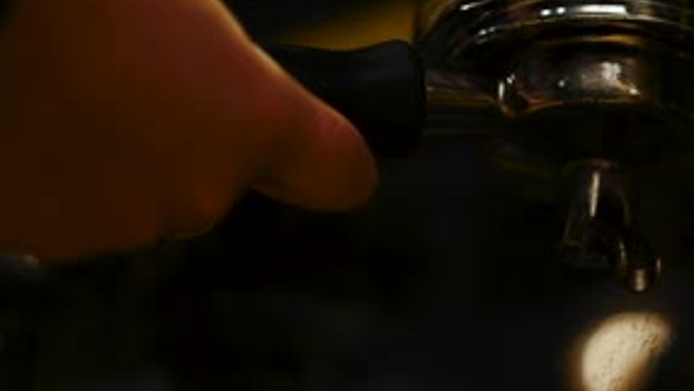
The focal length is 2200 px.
70 cm — is the black portafilter handle closer than that to the camera?
yes
Estimate the camera's range to point [134, 180]. Answer in centimetres.
approximately 42.7 cm
What's the camera depth reading for point [40, 57] in centimetres?
approximately 40.3 cm
Now find how far point [304, 261] is from the black portafilter handle at [367, 88]. Answer in centimetres.
approximately 20.8 cm
How much is the distance from point [40, 57] to point [508, 236] in centimetres?
approximately 26.7 cm
What's the range from the camera to point [508, 236] in centimetres?
approximately 65.3 cm
